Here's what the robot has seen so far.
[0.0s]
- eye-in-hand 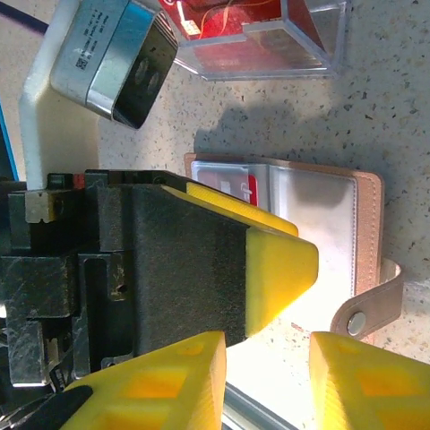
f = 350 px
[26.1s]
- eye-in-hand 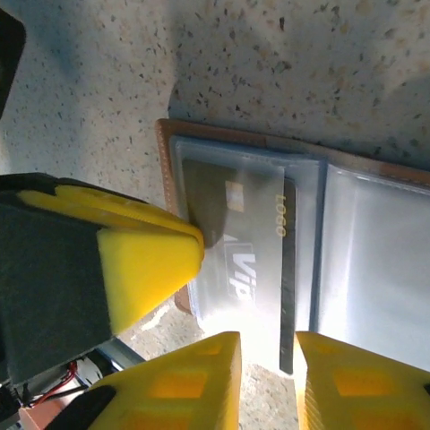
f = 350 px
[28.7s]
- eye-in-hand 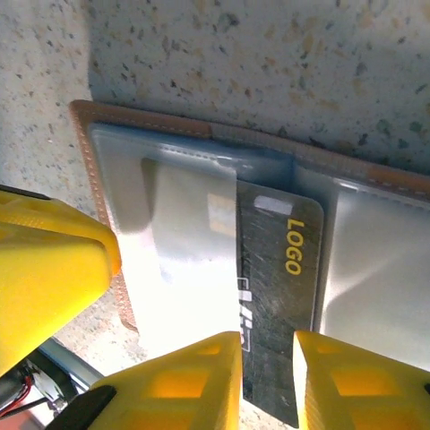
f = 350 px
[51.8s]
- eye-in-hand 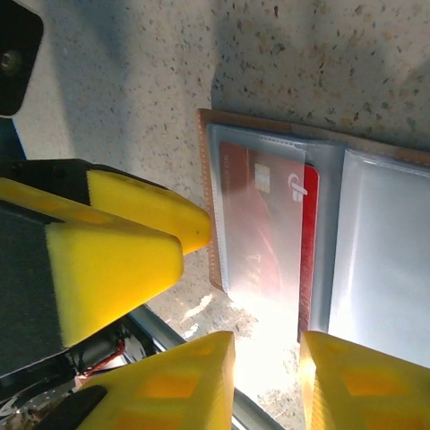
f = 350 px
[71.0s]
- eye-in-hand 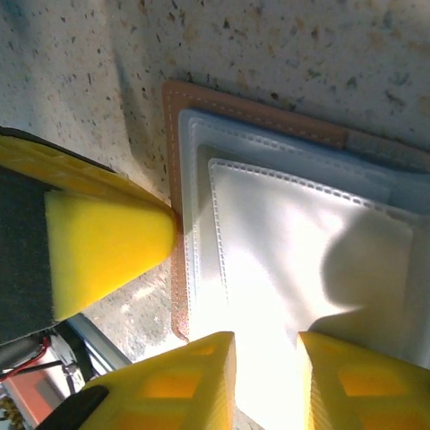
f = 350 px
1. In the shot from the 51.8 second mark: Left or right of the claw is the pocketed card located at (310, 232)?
right
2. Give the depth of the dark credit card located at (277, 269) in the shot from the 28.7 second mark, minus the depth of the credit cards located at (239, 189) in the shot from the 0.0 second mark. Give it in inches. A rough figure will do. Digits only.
-5
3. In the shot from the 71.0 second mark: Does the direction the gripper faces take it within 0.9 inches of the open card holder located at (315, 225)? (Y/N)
N
